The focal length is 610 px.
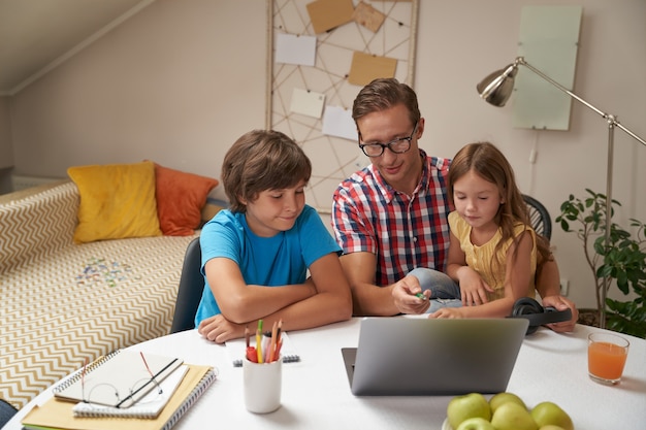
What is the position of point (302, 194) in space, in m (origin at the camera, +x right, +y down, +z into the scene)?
(-0.05, -0.05, 1.50)

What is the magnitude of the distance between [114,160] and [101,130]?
0.20m

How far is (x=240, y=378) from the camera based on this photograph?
1136 millimetres

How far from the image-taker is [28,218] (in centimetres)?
282

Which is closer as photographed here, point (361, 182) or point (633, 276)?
point (361, 182)

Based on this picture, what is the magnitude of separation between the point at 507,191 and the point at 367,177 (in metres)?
0.44

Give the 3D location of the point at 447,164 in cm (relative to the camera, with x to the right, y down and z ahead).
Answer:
(39, -16, 193)

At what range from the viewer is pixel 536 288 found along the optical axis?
1.65 meters

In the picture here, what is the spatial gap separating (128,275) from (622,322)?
210cm

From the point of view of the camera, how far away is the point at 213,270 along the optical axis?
4.49ft

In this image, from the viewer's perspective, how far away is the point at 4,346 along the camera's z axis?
2.05 m

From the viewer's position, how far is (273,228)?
4.96ft

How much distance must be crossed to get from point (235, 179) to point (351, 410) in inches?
26.1

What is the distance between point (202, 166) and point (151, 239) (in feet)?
1.93

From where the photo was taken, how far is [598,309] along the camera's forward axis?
3.07 metres

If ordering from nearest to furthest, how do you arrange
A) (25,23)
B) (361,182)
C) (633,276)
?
1. (361,182)
2. (633,276)
3. (25,23)

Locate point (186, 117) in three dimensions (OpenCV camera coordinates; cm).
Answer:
(-81, -58, 359)

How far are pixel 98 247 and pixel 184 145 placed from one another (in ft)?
2.74

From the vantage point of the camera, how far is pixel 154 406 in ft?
3.19

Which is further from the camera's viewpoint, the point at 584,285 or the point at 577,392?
the point at 584,285

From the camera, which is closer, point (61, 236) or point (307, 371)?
point (307, 371)

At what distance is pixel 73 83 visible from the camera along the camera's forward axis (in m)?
3.69

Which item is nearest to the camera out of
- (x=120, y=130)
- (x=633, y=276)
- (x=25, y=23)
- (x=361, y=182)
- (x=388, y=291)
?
(x=388, y=291)
